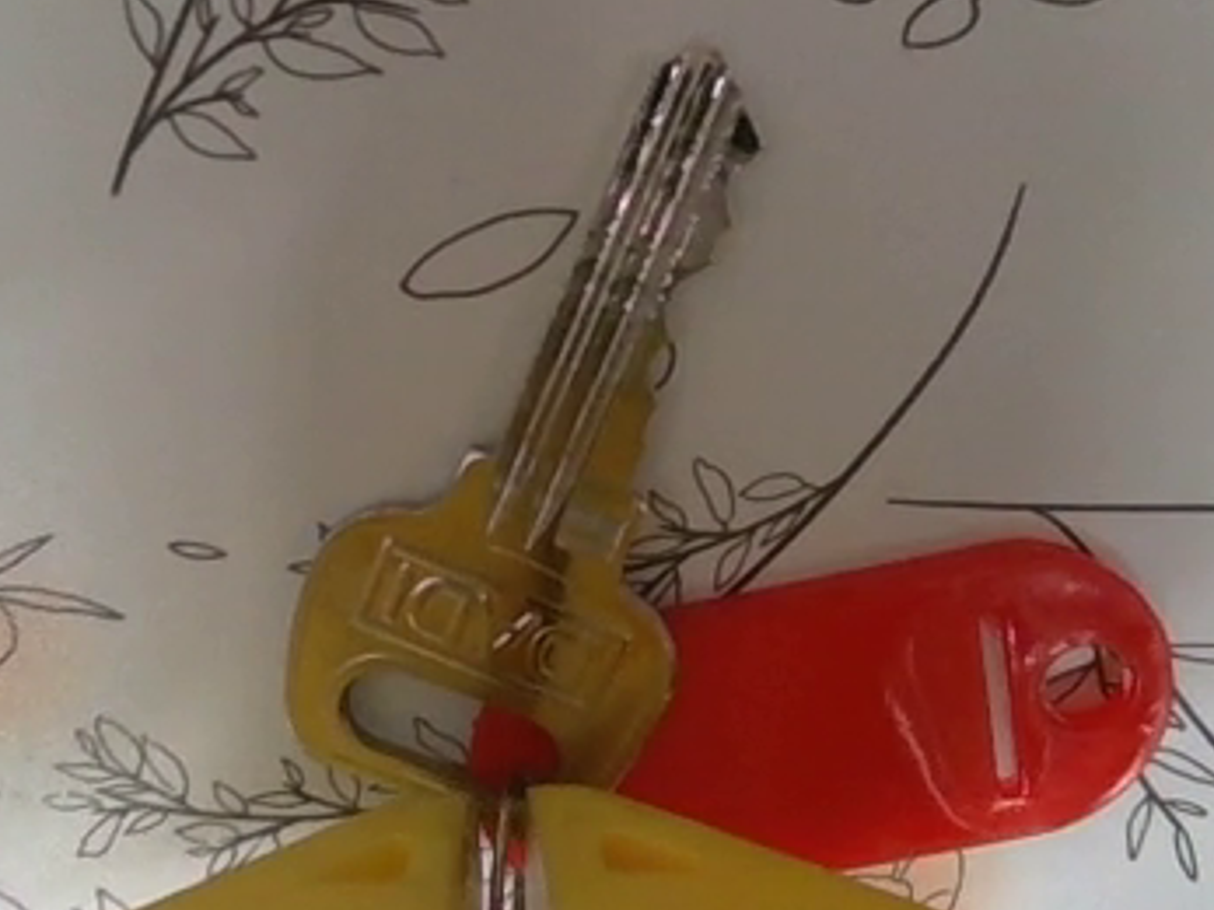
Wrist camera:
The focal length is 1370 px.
(1) If the key at (484, 593) and the red tag at (865, 715) were packed in a box in reverse order from how the photo shows them, which side would the red tag at (865, 715) be on, left or right?
Solution: Left
(2) If the red tag at (865, 715) is the target, which direction of camera turn would worsen the aim, right or left?
Solution: Left
